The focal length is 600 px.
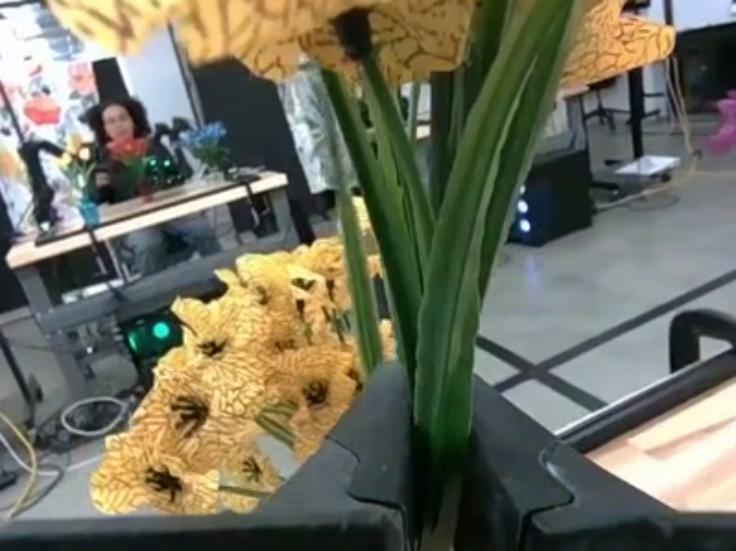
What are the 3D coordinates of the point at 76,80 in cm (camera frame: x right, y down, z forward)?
(-164.2, -110.1, 338.1)

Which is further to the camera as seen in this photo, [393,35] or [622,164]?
[622,164]

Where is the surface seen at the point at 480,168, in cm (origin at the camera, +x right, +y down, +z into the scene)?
(1.4, -1.3, 7.6)

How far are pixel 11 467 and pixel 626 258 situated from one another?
3268mm

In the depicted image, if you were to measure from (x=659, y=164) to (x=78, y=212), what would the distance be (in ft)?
12.723

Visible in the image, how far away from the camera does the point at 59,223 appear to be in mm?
2952

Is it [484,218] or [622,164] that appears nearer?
[484,218]

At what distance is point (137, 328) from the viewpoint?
8.970ft

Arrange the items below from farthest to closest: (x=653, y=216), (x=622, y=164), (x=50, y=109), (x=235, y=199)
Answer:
(x=622, y=164) > (x=653, y=216) > (x=50, y=109) > (x=235, y=199)

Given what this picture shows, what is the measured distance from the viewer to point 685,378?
0.603m

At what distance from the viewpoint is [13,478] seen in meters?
2.606

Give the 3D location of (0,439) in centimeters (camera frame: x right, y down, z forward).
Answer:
(-174.1, 77.9, 279.7)

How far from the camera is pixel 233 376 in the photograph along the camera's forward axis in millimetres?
177

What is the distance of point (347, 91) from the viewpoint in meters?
0.084

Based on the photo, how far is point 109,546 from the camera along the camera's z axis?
34 mm

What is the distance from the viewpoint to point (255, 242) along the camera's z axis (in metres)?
3.156

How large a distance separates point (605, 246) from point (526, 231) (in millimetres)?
496

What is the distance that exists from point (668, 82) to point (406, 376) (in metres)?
5.547

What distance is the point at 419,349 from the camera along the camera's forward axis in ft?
0.278

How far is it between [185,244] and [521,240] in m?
2.098

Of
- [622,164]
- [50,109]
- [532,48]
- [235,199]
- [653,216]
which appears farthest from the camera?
[622,164]

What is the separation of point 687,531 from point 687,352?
2.424 ft

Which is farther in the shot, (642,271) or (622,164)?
(622,164)
